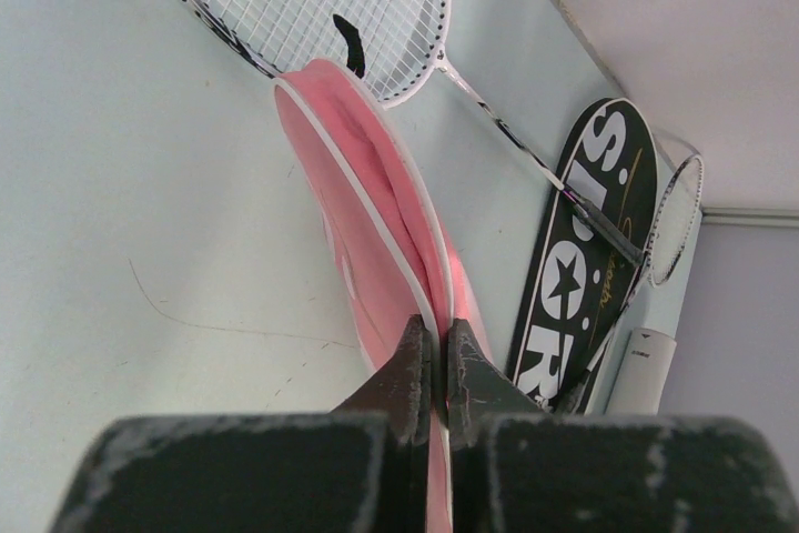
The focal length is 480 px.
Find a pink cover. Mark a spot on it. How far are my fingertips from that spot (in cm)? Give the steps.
Where the fingertips would meet: pixel (442, 324), depth: about 14.9 cm
Pink cover: pixel (400, 267), depth: about 12.4 cm
Ahead = object depth - fingertip depth = 12.4 - 14.9 = -2.5 cm
Right of the fingertips: about -1.1 cm
Down from the fingertips: about -1.8 cm
Distance = sqrt(ahead^2 + right^2 + down^2) = sqrt((-2.5)^2 + (-1.1)^2 + (-1.8)^2) = 3.3 cm
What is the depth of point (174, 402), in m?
0.281
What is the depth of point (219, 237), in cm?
28.8
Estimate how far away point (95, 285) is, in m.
0.247
